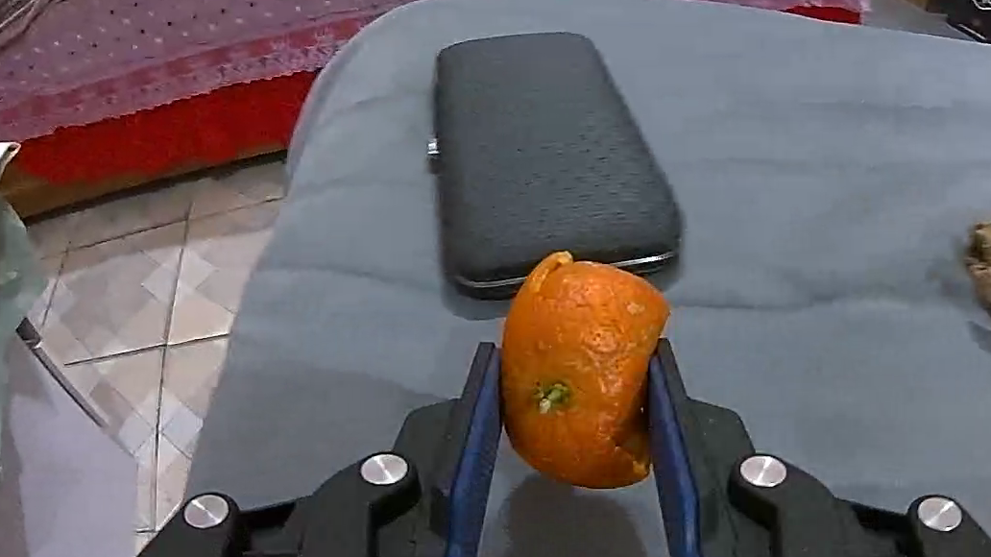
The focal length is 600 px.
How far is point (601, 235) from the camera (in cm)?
19.4
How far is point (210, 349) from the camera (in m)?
0.75
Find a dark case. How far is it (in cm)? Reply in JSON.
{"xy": [542, 160], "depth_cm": 22.1}
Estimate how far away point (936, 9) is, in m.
1.97
